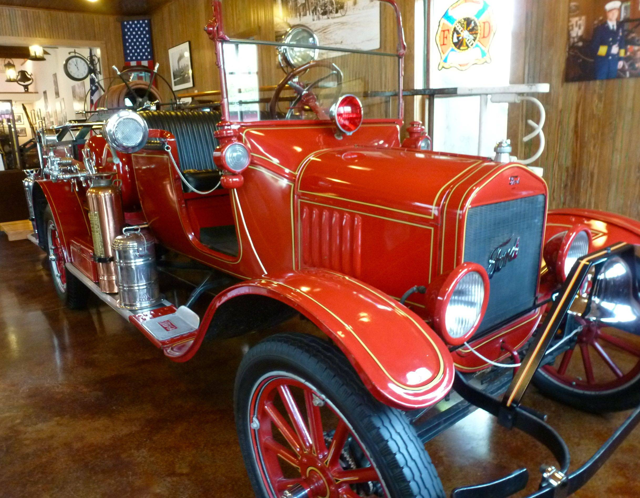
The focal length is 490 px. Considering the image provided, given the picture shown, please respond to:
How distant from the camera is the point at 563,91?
3520mm

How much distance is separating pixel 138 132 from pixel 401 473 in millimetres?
1911

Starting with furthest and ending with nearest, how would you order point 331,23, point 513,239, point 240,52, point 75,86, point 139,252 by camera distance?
point 75,86
point 331,23
point 139,252
point 240,52
point 513,239

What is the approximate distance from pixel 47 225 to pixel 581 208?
373cm

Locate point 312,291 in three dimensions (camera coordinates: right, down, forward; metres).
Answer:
(-0.02, 0.13, 1.47)

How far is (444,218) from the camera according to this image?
1.55 metres

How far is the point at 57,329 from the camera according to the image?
3.41 m

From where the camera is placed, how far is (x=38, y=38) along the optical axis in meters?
8.27

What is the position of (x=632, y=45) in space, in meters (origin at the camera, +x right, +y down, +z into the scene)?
(1.95, -1.27, 3.08)

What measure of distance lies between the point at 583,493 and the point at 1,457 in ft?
7.66

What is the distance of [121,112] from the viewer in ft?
7.59

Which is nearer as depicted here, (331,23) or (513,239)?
(513,239)

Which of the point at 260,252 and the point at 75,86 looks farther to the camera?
the point at 75,86

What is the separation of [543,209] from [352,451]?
1118 mm

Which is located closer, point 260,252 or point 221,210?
point 260,252

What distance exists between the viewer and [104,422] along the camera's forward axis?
2314 mm

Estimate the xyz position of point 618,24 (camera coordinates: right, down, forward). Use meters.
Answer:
(1.88, -1.42, 3.12)

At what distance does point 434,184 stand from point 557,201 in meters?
2.51

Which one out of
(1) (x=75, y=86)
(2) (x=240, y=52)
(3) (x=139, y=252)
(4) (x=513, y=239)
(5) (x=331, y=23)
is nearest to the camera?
(4) (x=513, y=239)

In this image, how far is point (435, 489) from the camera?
48.3 inches

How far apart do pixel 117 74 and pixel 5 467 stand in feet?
10.6

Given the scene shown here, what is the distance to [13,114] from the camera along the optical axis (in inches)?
405

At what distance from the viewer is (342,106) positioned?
7.20 feet
